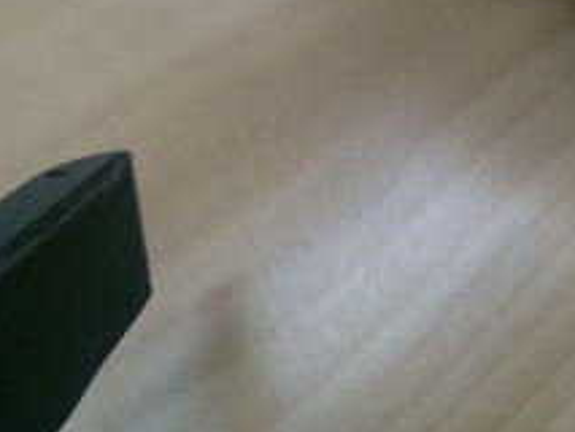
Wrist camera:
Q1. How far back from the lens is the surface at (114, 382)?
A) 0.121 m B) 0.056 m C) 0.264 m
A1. A

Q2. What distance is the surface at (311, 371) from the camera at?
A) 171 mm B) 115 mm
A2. B

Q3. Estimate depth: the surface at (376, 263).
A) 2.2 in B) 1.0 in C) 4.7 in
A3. C

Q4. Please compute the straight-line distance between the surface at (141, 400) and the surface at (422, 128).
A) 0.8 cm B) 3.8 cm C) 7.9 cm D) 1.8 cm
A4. C

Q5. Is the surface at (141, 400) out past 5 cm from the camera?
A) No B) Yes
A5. B

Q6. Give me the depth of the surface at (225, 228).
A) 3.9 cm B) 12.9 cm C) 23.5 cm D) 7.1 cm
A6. B

